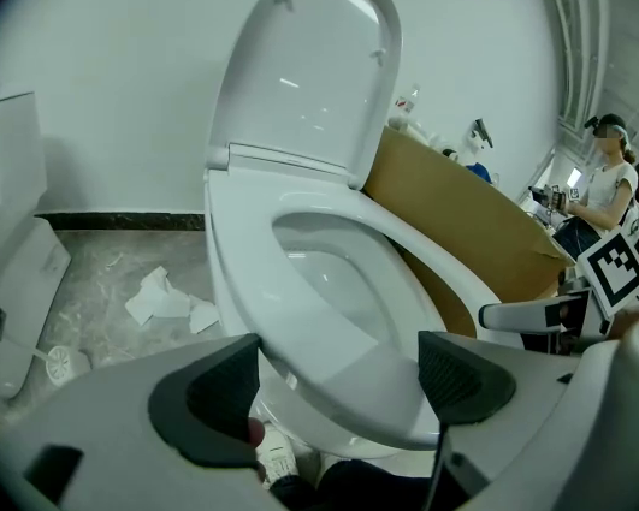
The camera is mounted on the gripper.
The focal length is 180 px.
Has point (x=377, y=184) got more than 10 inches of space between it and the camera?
Yes
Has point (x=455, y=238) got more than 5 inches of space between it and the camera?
Yes
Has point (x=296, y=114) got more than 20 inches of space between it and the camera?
No
